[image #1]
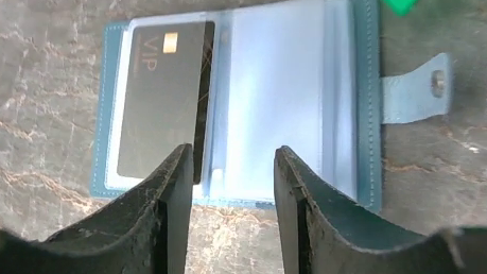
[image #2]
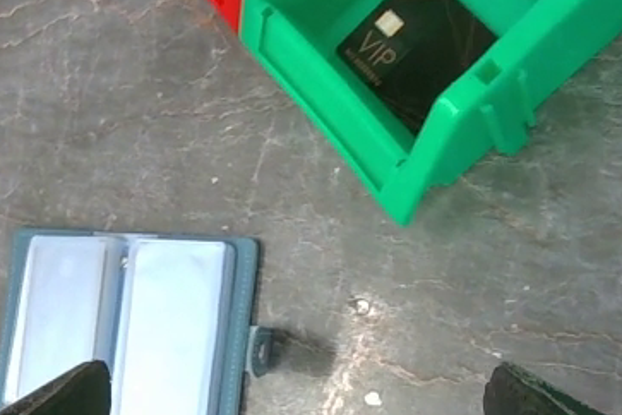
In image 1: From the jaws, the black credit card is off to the left as seen in the photo.
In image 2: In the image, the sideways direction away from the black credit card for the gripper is left.
